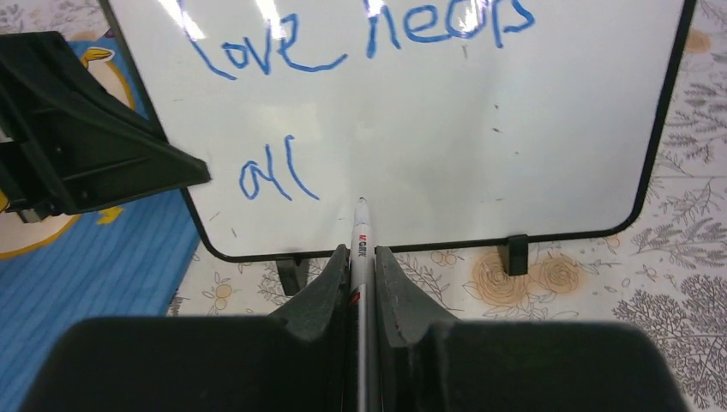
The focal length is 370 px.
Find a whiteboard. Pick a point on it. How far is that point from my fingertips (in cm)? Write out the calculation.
Where the fingertips would meet: at (365, 256), depth ≈ 14.9 cm
Whiteboard: at (455, 109), depth ≈ 20.8 cm
Ahead = object depth - fingertip depth = 20.8 - 14.9 = 5.9 cm
Right of the fingertips ≈ 5.1 cm
Down from the fingertips ≈ -7.5 cm
Distance = √(ahead² + right² + down²) = √(5.9² + 5.1² + (-7.5)²) = 10.8 cm
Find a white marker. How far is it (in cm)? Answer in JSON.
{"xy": [357, 371], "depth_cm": 9.6}
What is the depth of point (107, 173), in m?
0.227
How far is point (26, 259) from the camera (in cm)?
30.6
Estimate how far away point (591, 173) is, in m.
0.222
